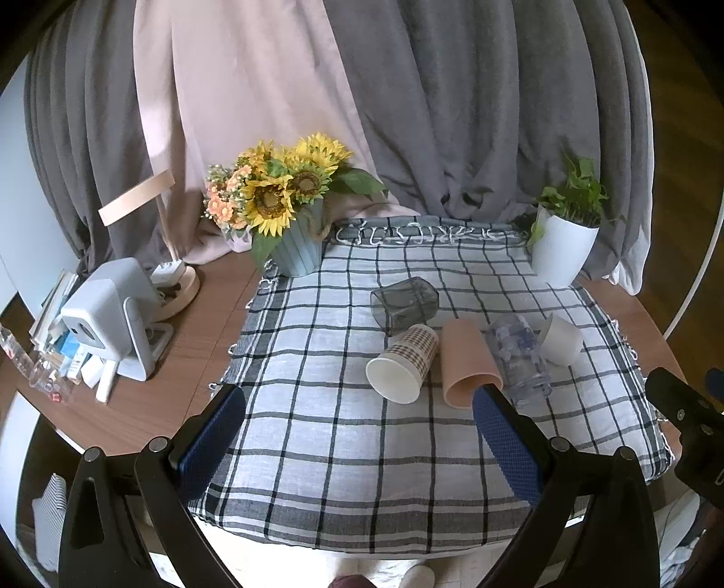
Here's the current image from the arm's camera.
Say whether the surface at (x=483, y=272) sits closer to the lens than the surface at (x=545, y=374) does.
No.
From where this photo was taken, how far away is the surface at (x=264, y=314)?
Approx. 48.3 centimeters.
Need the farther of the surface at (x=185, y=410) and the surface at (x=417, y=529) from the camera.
The surface at (x=185, y=410).
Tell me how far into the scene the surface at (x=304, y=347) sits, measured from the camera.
Approx. 42.0 centimeters.
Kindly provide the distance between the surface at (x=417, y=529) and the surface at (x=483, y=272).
Approx. 47.9 centimeters.
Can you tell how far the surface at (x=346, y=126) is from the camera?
Approx. 48.8 centimeters.
